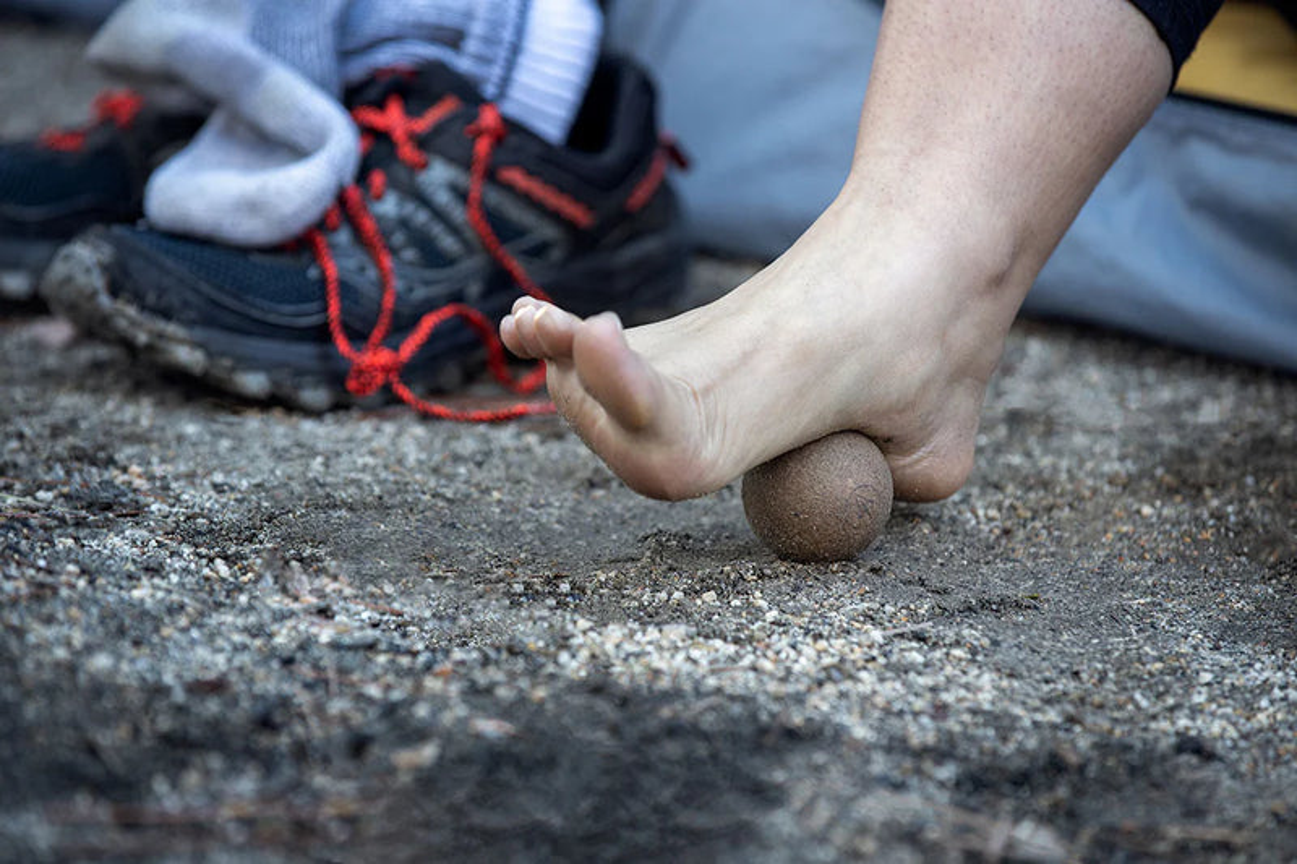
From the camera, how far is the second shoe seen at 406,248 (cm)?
About 90.1 cm.
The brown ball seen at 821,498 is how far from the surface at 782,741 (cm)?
About 12.1 cm.
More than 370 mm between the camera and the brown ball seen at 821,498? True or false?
True.
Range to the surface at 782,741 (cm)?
About 58.8 cm.
